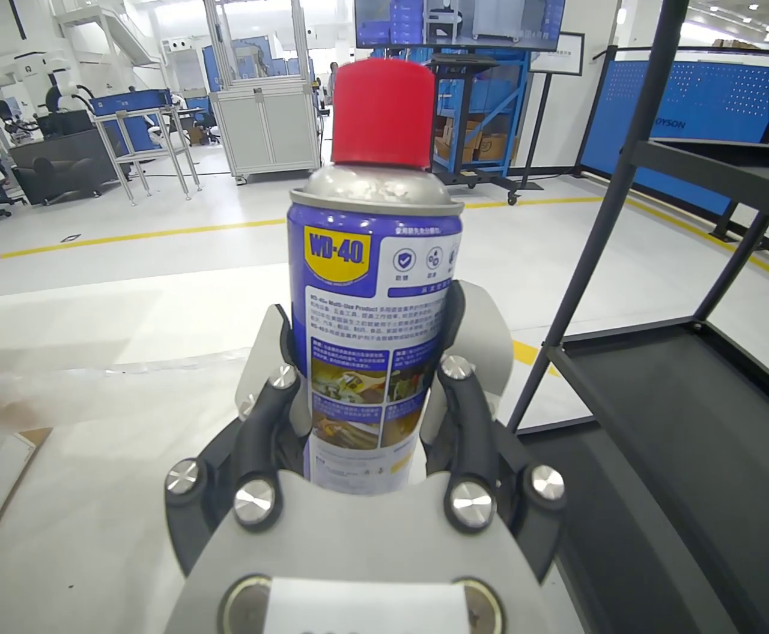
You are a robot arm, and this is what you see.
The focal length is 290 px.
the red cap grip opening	30 mm
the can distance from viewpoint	78 mm
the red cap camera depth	79 mm
